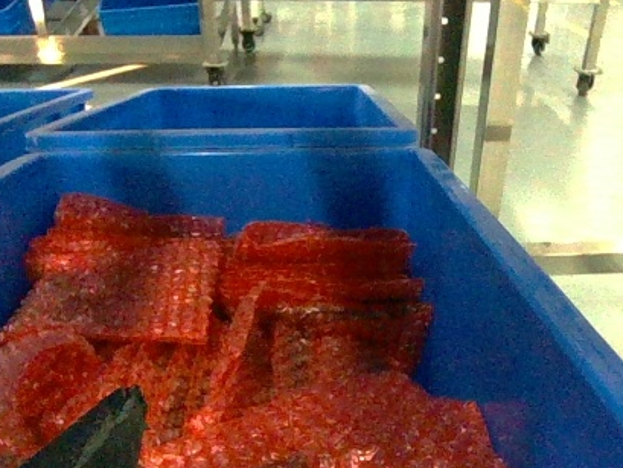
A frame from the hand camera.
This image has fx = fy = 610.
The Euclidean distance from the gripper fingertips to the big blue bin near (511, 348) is 19.4 cm.
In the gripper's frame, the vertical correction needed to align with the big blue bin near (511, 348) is 10.3 cm down.
